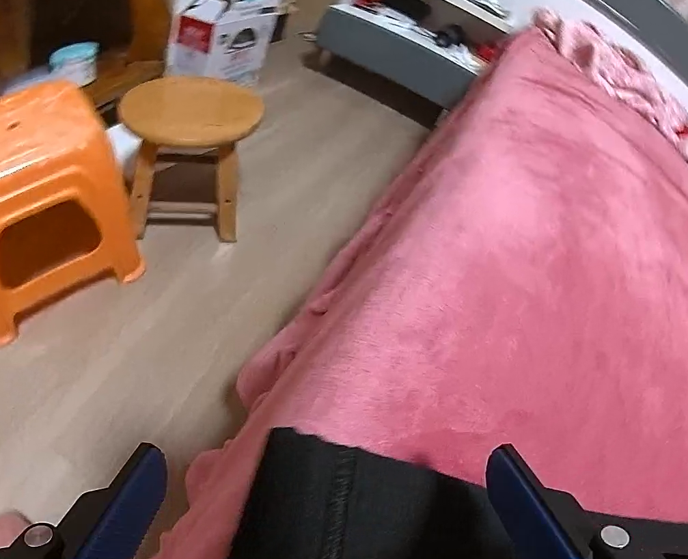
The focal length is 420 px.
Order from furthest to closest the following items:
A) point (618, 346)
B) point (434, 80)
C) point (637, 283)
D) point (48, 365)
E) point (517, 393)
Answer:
point (434, 80), point (48, 365), point (637, 283), point (618, 346), point (517, 393)

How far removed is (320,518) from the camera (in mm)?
107

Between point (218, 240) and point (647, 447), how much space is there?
0.725 meters

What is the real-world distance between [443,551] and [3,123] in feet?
2.234

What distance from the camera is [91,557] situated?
5.7 cm

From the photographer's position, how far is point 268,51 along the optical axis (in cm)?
136.6

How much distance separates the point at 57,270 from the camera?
0.528 metres

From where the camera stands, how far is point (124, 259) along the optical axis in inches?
24.12

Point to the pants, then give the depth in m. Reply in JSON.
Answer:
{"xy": [363, 536], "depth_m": 0.105}

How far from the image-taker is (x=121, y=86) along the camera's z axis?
2.559 feet

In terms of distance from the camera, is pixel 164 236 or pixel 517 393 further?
pixel 164 236

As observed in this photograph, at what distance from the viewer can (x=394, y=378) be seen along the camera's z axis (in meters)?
0.160

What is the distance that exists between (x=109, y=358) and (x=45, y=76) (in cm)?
63.1

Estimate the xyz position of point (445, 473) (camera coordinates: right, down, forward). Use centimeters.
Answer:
(3.7, 6.9, 13.7)

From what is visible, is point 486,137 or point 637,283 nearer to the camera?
point 637,283

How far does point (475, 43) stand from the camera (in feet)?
4.008

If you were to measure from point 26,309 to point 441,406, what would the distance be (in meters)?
0.678

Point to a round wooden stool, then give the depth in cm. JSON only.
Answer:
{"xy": [192, 119], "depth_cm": 59.8}

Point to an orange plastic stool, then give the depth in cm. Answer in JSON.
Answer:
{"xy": [35, 201], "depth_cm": 42.6}

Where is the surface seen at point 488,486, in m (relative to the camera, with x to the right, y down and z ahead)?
(0.043, 0.059, 0.107)
